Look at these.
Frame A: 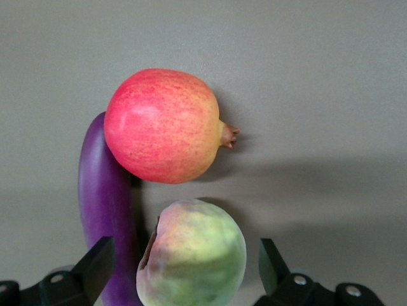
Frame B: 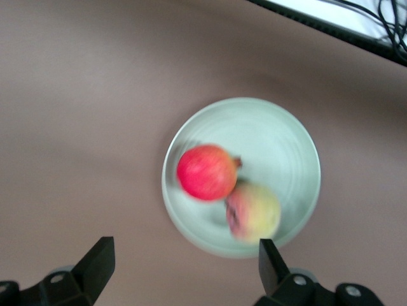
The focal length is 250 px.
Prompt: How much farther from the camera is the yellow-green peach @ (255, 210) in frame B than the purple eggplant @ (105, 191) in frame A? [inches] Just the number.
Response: 5.2

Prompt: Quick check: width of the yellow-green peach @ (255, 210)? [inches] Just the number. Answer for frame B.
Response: 2.8

